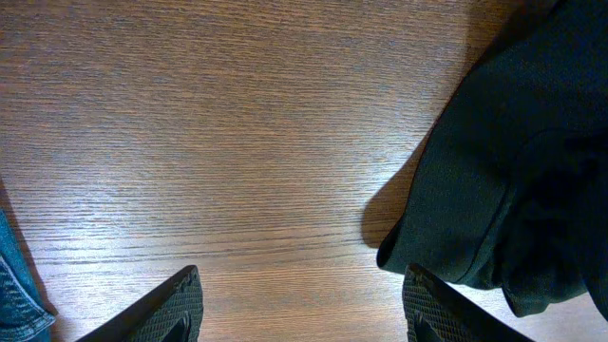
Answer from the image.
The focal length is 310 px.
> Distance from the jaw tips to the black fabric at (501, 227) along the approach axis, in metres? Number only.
0.102
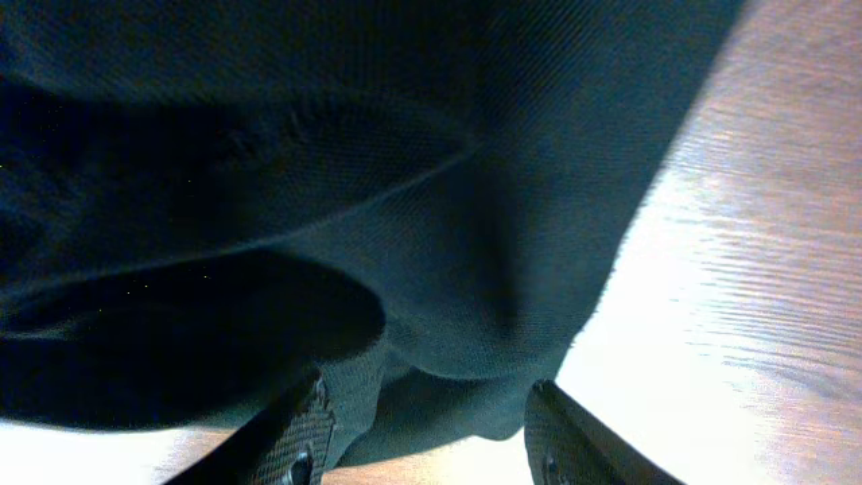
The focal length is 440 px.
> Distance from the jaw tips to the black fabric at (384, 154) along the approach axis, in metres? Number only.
0.044
